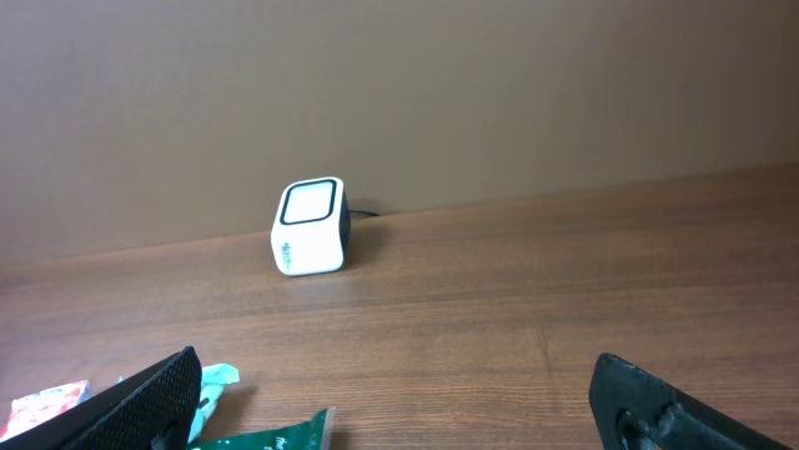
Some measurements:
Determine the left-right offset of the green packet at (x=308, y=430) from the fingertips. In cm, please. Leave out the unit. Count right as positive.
-6.2
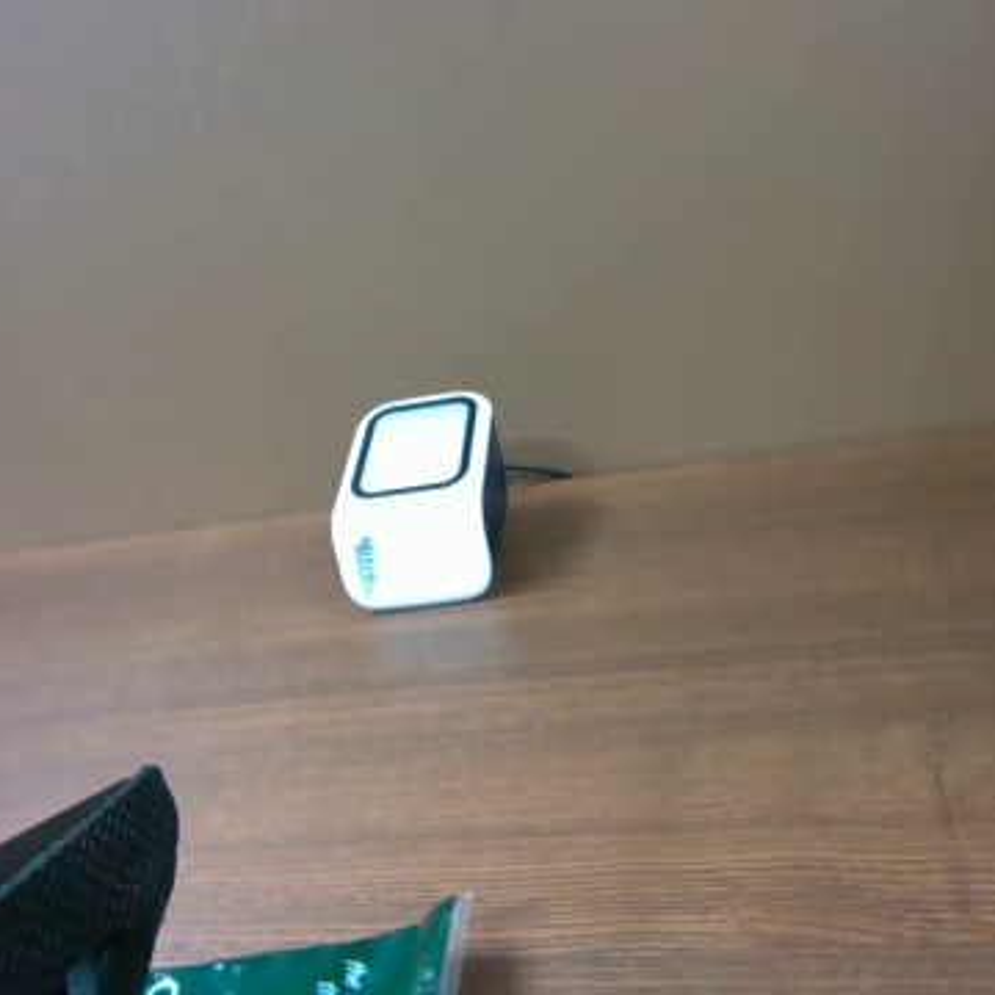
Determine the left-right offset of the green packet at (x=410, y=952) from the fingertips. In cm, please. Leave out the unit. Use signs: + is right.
-6.5
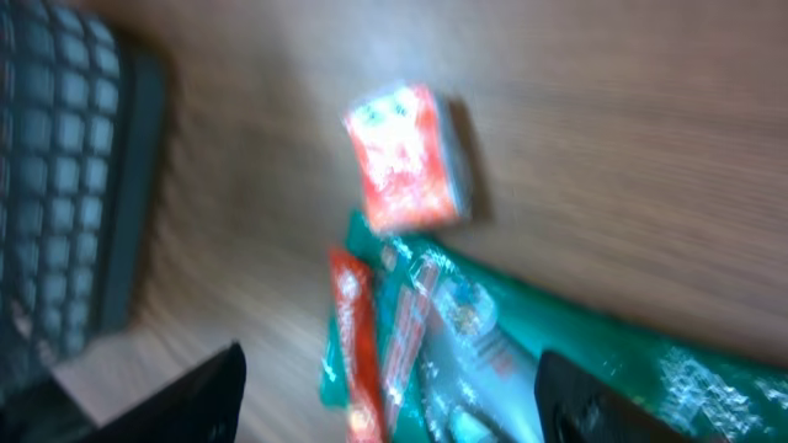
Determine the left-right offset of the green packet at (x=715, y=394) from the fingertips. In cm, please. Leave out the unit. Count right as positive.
+13.4
